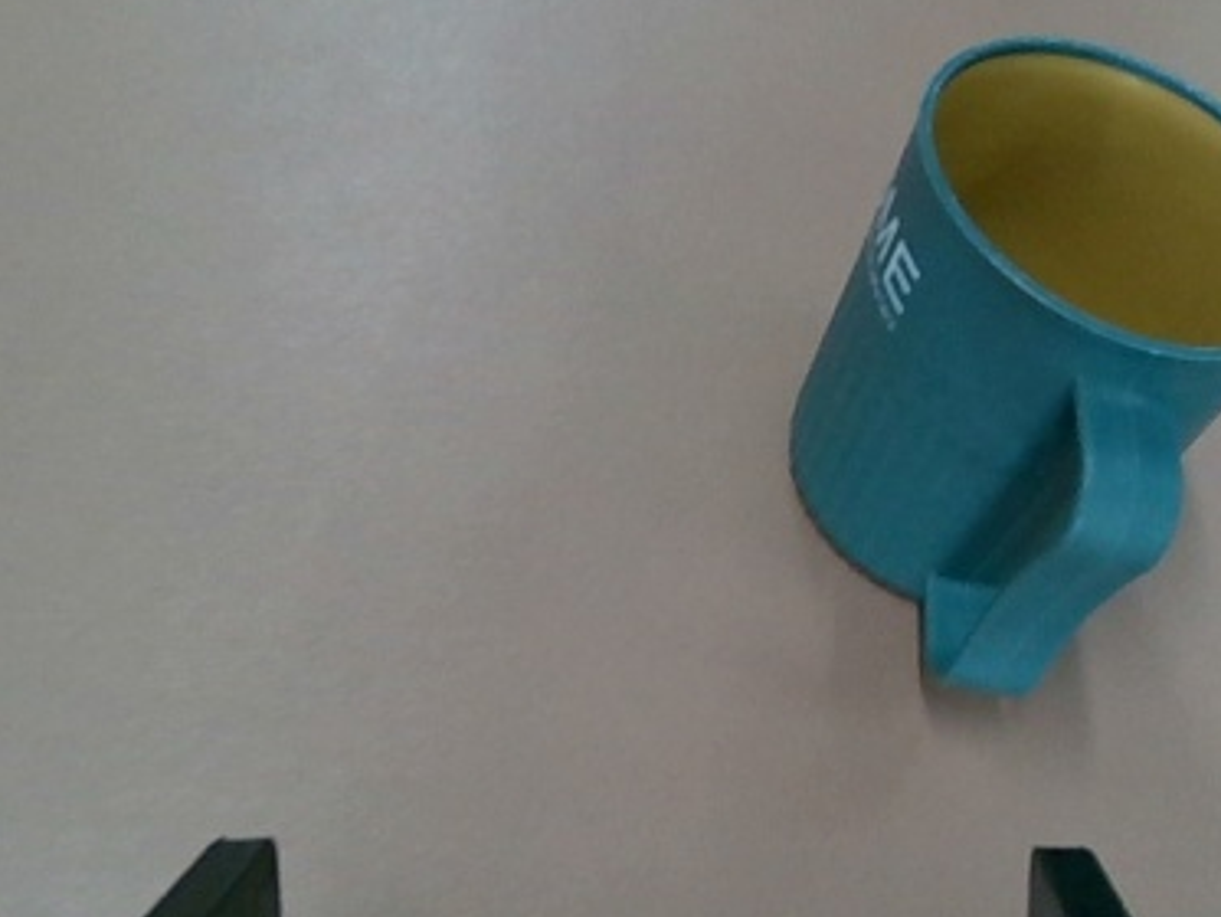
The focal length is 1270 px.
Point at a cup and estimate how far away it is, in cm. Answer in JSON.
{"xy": [1091, 257], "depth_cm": 27.6}
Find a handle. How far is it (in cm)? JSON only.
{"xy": [1003, 617], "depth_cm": 22.6}
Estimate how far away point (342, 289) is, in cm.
28.5
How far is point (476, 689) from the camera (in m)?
0.235
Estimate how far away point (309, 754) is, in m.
0.220
